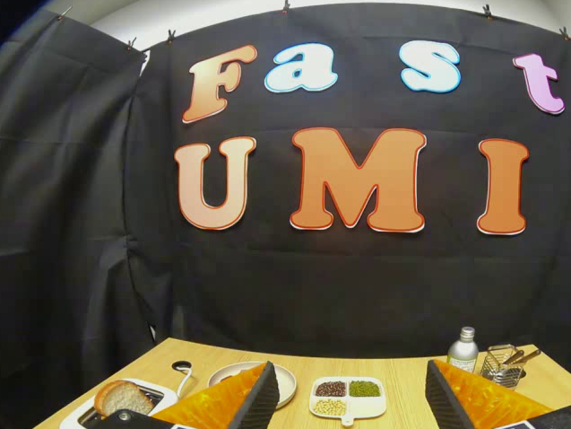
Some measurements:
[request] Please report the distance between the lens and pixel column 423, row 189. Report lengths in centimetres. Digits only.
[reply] 71.1
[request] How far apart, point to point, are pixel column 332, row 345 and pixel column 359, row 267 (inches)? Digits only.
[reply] 11.5
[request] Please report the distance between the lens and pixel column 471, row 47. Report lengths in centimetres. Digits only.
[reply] 66.6
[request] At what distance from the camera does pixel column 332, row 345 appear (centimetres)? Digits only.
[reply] 78.2
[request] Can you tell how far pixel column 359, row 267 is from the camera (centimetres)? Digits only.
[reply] 76.3
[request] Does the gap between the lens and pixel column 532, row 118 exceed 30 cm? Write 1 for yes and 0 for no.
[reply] 1
